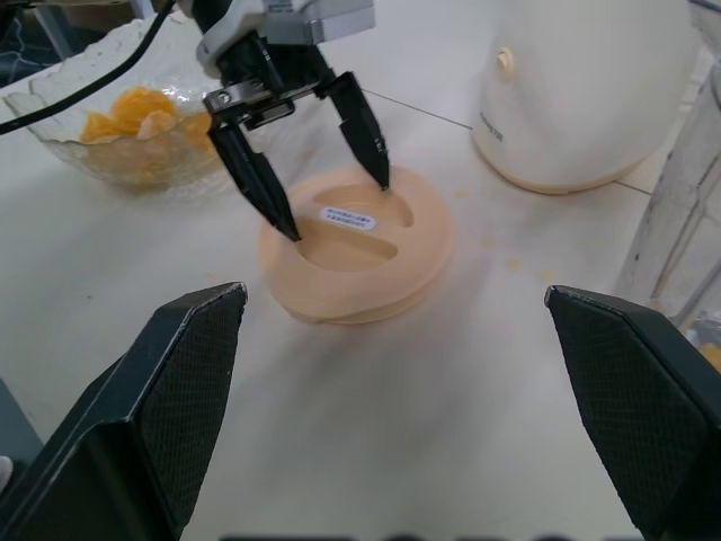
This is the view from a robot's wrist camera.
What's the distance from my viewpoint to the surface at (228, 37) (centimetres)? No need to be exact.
21 cm
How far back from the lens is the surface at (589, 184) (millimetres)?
304 mm
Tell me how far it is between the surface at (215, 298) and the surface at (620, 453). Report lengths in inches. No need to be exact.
3 in
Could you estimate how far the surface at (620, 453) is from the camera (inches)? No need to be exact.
3 in
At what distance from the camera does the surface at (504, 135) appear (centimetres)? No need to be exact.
32 cm
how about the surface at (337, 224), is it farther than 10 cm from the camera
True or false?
true
